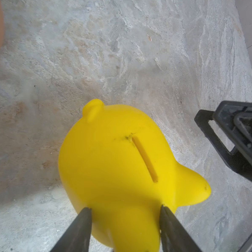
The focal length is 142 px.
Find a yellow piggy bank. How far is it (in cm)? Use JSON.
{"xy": [122, 164], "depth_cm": 9.2}
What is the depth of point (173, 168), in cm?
10.9
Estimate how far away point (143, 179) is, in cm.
9.1
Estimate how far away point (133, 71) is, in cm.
21.3
